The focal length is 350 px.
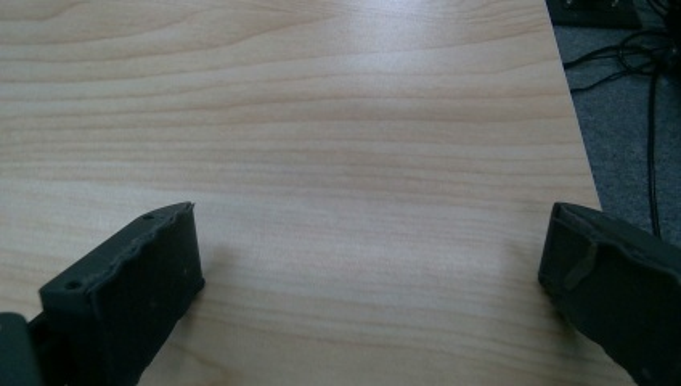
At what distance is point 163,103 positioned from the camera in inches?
4.89

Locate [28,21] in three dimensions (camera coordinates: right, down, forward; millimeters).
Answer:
(-129, -71, 144)

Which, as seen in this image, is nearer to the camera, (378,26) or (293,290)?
(293,290)

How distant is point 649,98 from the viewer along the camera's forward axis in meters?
1.01

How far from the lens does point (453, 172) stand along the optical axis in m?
0.11

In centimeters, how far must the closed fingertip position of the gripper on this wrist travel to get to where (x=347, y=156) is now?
1.9

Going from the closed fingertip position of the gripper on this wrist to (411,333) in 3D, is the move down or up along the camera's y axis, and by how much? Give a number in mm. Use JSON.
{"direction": "down", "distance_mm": 30}

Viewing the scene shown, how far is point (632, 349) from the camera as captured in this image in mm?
62

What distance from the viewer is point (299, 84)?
0.13 metres

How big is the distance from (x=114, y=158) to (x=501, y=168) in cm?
12.6

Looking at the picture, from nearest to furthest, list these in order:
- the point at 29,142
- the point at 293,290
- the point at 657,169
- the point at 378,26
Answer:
the point at 293,290
the point at 29,142
the point at 378,26
the point at 657,169

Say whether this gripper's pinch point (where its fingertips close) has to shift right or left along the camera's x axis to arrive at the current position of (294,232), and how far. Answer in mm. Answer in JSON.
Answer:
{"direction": "left", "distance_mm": 22}

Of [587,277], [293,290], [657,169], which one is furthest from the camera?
[657,169]

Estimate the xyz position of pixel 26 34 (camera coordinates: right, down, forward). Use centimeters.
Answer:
(-12.6, -6.4, 14.0)

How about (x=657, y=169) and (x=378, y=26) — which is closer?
(x=378, y=26)

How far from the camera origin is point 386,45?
13.7 cm

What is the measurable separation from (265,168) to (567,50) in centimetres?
130.5

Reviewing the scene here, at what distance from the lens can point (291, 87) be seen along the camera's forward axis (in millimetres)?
127

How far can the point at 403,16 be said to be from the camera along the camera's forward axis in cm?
14.4

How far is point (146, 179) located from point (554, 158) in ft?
0.43

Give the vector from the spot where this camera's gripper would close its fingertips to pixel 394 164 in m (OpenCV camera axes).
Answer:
(0.009, -0.015, 0.000)

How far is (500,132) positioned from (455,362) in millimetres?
75

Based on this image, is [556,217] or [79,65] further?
[79,65]

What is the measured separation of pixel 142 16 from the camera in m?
0.14

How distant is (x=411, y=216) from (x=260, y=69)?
0.257ft

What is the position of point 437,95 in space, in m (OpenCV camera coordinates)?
(0.035, -0.035, 0.125)
